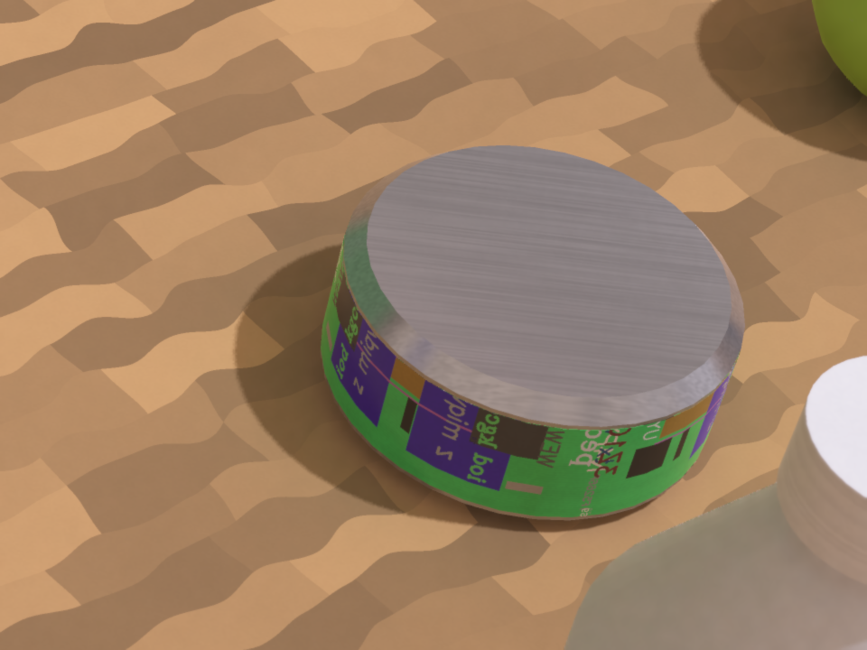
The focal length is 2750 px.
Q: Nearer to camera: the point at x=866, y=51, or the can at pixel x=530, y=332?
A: the can at pixel x=530, y=332
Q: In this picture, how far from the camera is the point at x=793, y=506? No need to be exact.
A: 35 cm
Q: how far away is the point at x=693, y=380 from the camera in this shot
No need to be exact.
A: 55 cm
